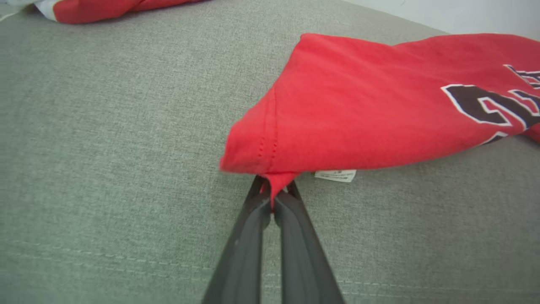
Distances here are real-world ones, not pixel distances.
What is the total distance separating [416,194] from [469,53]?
144mm

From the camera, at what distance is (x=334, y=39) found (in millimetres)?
186

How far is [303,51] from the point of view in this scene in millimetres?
172

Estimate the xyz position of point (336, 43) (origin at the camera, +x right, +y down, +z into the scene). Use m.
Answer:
(0.060, -0.091, 0.184)

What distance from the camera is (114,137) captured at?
0.13m

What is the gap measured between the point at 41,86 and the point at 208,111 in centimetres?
12.2

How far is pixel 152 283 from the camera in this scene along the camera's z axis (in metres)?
0.10

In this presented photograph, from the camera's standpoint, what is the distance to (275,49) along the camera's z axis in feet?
0.64

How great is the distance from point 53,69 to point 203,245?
0.570 ft

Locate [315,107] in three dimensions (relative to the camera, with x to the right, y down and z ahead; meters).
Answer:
(0.030, -0.025, 0.134)

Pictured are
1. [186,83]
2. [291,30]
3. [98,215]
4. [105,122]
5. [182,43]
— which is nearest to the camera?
[98,215]

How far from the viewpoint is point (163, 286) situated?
10.3 centimetres

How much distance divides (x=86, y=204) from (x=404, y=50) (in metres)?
0.27

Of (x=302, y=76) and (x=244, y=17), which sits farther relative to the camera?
(x=244, y=17)

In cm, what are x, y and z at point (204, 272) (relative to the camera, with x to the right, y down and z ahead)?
(-3.4, 6.7, 10.8)

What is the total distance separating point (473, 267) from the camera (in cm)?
13.2

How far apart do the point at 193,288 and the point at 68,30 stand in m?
0.23

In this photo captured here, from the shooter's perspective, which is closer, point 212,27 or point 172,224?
point 172,224

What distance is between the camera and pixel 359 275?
12.0 cm

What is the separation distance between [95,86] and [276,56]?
143 millimetres

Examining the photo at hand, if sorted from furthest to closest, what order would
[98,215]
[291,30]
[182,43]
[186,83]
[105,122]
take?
[291,30]
[182,43]
[186,83]
[105,122]
[98,215]

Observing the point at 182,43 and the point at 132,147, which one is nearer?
the point at 132,147

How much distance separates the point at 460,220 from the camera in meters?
0.14
